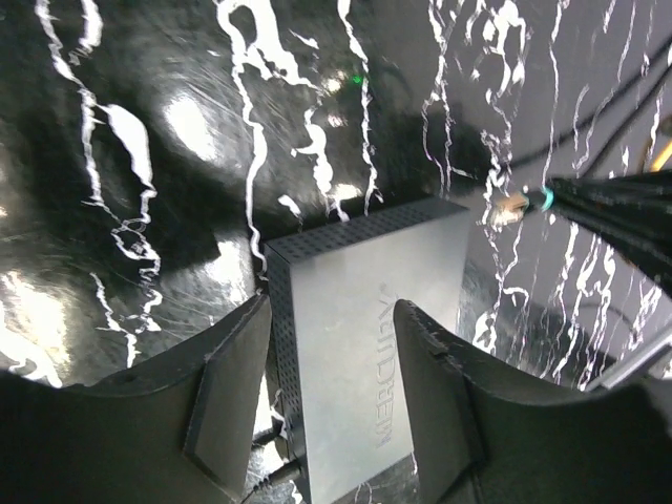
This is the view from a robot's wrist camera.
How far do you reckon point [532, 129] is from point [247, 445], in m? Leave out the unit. 0.230
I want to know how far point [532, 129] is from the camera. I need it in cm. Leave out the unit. 24.2
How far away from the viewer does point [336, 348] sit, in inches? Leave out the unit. 7.3
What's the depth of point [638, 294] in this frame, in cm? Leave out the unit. 45.3
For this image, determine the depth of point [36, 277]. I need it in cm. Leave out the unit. 13.3
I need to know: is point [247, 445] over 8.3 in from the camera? No
